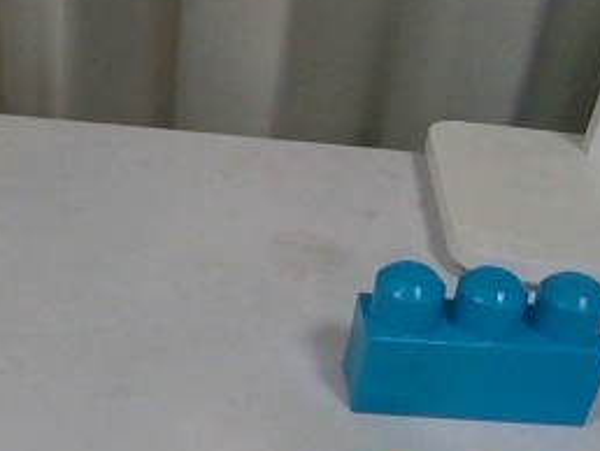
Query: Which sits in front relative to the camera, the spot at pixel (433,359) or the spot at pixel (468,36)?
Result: The spot at pixel (433,359)
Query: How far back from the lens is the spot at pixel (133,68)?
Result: 675 mm
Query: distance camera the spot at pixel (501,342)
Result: 372 mm
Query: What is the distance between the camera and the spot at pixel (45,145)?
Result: 558 mm
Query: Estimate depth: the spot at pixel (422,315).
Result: 365 mm
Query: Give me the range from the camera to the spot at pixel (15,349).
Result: 385 mm
